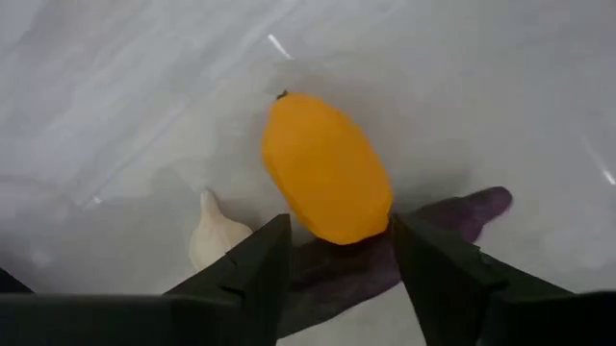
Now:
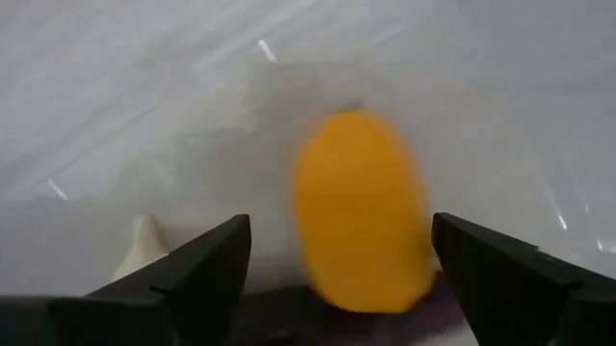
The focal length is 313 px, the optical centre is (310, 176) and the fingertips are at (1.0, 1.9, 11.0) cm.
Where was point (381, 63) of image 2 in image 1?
[373, 45]
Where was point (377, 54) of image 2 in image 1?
[369, 38]
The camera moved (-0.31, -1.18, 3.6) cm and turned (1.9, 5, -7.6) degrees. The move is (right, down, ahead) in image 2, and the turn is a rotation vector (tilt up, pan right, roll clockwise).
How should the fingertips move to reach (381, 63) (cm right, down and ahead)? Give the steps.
In image 1: (373, 45)
Lens distortion: small
Corrected for the turn = (373, 45) rotated by (-1.9, -5, 7.6) degrees = (360, 66)
Shift in x = 360 - 381 = -21 px
Pixels from centre = 360 - 310 = 50 px
Depth = (focal length * move right - pixels from centre * move ahead) / shift = (313 * (-0.31) - 50 * 3.6) / (-21) = (-97.03 - 180) / (-21) = -277.03 / (-21) = 13.2 cm
Right of the camera = (x - centre x) * depth / focal length = (381 - 310) * 13.2 / 313 = 3.0 cm
Down from the camera = (y - centre y) * depth / focal length = (63 - 176) * 13.2 / 313 = -4.8 cm
From the fingertips = (right, down, depth) - fingertips = (3.0, -4.8, 13.2) - (1.0, 1.9, 11.0) = (2.0, -6.7, 2.2) cm
Between the fingers? no
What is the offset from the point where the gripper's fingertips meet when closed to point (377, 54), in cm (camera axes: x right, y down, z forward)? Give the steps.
In image 1: (369, 38)
Lens distortion: small
Corrected for the turn = (369, 38) rotated by (-1.9, -5, 7.6) degrees = (357, 59)
Shift in x = 357 - 377 = -20 px
Pixels from centre = 357 - 310 = 47 px
Depth = (focal length * move right - pixels from centre * move ahead) / shift = (313 * (-0.31) - 47 * 3.6) / (-20) = (-97.03 - 169.2) / (-20) = -266.23 / (-20) = 13.3 cm
Right of the camera = (x - centre x) * depth / focal length = (377 - 310) * 13.3 / 313 = 2.8 cm
Down from the camera = (y - centre y) * depth / focal length = (54 - 176) * 13.3 / 313 = -5.2 cm
From the fingertips = (right, down, depth) - fingertips = (2.8, -5.2, 13.3) - (1.0, 1.9, 11.0) = (1.8, -7.1, 2.3) cm
Between the fingers? no
